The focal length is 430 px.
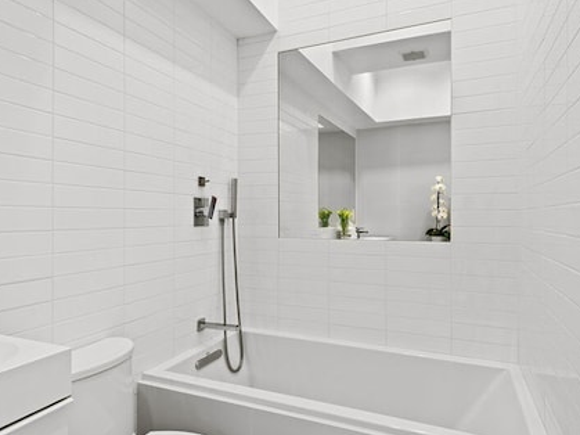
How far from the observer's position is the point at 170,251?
2166mm

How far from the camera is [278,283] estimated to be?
2659 millimetres

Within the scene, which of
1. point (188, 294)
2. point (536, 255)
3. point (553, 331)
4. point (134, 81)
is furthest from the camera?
point (188, 294)

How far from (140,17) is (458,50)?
1.60m

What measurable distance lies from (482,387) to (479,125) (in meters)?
1.32

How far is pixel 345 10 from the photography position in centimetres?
251

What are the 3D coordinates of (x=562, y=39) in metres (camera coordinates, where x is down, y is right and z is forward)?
(-0.48, 0.73, 1.17)

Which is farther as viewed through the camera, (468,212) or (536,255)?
(468,212)

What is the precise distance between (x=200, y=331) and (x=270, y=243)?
0.69 metres

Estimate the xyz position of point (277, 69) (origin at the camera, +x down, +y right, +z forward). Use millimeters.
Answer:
(-921, -82, 2684)

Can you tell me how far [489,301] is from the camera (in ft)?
7.24

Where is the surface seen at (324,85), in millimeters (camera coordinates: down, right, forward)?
(-810, 208, 2640)

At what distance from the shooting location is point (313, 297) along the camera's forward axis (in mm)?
2576

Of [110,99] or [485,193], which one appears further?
[485,193]

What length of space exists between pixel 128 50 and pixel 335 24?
124 centimetres

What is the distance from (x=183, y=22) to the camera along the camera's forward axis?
2268 mm

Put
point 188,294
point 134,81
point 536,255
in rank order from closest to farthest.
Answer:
point 536,255 → point 134,81 → point 188,294

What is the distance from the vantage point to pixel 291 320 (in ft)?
8.59

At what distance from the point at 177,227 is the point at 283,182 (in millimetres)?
773

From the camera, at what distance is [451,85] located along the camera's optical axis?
7.54ft

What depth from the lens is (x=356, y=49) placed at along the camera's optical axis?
8.24 feet

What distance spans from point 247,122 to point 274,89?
0.27 m

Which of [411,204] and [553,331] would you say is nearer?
[553,331]
